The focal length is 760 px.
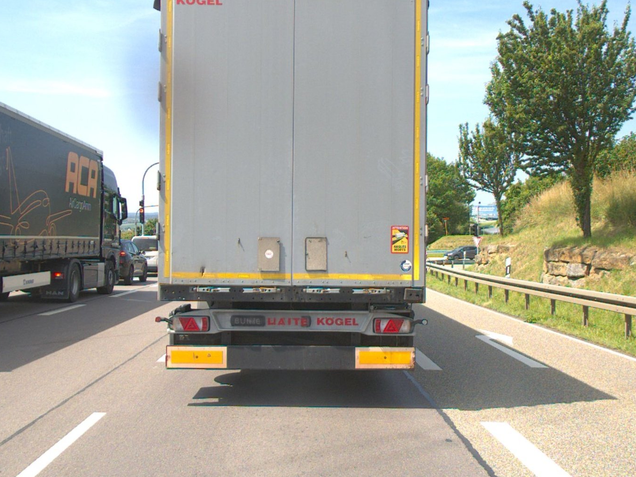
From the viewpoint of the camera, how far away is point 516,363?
34.0 ft

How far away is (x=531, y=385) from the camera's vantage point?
28.3ft

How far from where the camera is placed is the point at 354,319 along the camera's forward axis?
7.24 metres

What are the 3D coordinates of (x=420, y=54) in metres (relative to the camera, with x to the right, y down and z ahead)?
(0.96, -1.64, 7.14)

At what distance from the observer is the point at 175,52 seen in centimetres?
705

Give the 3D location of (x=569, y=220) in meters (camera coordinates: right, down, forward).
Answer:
(9.75, -0.67, 29.54)

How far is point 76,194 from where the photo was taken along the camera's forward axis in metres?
19.0

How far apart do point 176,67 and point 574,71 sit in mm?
16569

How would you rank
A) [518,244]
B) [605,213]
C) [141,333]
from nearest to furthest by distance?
[141,333] < [605,213] < [518,244]

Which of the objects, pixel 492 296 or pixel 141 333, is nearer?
pixel 141 333

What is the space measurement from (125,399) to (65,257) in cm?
1158

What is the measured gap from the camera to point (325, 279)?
7.07 meters

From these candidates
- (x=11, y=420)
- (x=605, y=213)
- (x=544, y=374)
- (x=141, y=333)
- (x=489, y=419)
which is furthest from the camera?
(x=605, y=213)

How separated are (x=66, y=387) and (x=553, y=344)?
804cm

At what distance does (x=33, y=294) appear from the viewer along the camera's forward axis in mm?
17540

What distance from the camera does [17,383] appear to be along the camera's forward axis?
818cm

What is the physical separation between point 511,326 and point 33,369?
9.64m

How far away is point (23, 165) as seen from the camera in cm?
1526

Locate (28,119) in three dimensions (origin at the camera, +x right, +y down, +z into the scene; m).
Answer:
(-5.99, -2.35, 15.56)

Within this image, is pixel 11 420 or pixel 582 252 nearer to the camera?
pixel 11 420

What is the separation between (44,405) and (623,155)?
28.4m

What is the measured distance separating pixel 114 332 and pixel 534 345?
7060 millimetres

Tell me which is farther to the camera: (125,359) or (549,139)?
(549,139)
